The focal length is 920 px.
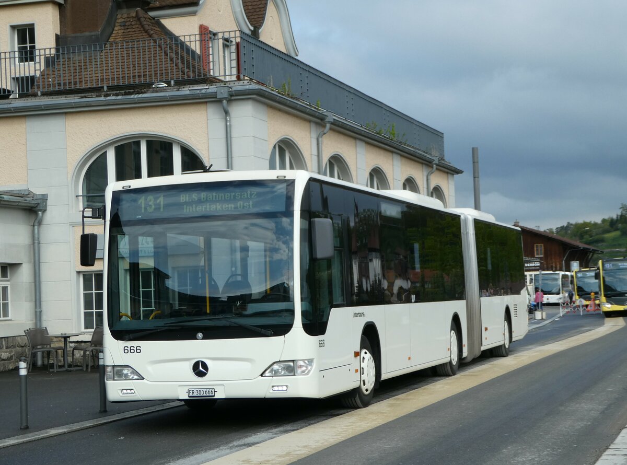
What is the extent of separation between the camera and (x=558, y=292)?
78062mm

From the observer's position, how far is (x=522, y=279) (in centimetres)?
2292

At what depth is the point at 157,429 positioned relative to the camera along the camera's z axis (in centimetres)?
1067

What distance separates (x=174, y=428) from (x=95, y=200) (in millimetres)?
11031

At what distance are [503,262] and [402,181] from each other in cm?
856

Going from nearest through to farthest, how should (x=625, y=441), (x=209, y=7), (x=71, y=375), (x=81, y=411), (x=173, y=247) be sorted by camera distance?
(x=625, y=441) < (x=173, y=247) < (x=81, y=411) < (x=71, y=375) < (x=209, y=7)

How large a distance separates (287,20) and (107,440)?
24.3 meters

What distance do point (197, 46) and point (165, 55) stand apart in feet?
8.89

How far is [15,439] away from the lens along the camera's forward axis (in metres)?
10.3

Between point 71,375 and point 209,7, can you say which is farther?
point 209,7

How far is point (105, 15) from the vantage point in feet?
80.5

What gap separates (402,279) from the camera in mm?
13719

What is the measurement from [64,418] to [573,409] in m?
6.47

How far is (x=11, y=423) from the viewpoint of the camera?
11742 millimetres

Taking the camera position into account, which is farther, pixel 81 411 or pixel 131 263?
pixel 81 411

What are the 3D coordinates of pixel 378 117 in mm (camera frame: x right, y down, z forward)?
(1897, -3372, 27047)

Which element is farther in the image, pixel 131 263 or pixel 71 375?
pixel 71 375

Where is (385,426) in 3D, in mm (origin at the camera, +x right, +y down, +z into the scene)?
(782, 2112, 10008)

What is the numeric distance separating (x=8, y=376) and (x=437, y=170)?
18217 mm

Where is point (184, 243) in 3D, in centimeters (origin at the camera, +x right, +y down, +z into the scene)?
(-145, 13, 1035)

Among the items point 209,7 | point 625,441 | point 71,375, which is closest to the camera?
point 625,441

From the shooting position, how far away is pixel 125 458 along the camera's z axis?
340 inches

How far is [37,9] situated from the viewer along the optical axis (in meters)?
24.7
